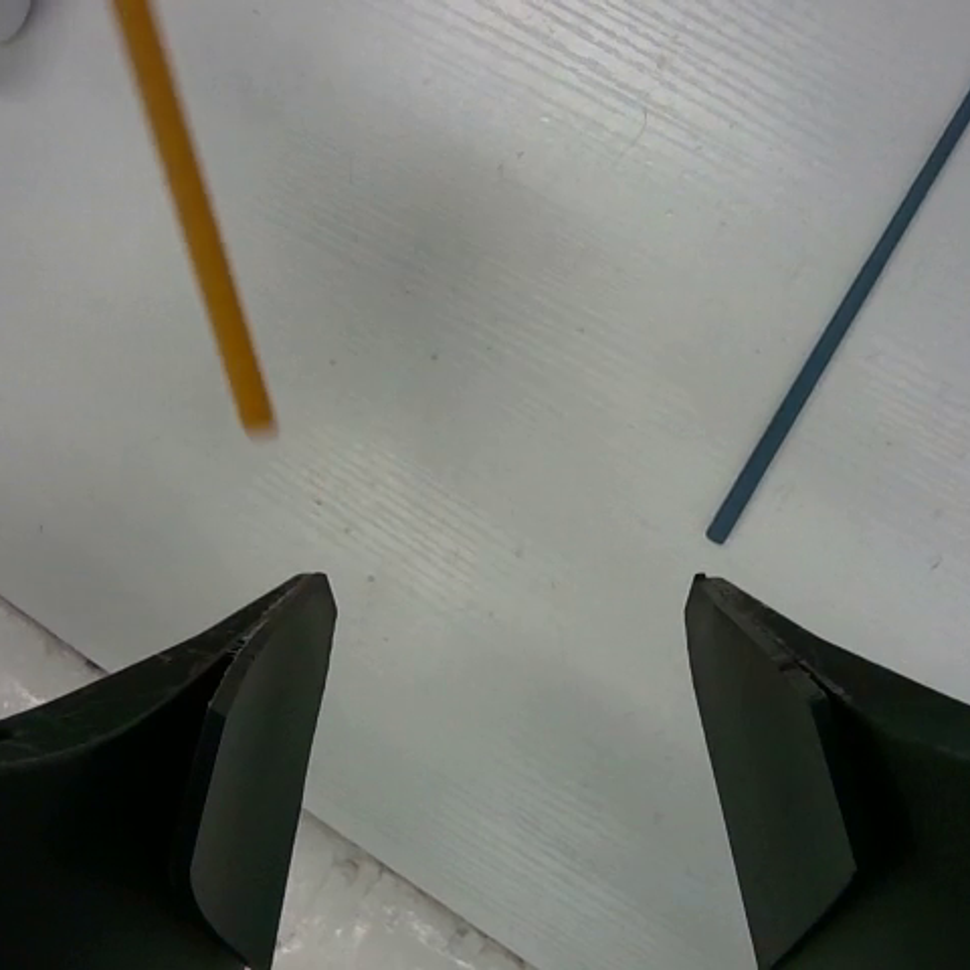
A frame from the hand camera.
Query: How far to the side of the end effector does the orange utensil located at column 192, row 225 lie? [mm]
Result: left 117 millimetres
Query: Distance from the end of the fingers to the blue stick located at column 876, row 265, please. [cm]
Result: 17.3 centimetres
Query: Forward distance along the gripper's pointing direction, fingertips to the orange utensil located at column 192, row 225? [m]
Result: 0.183 metres
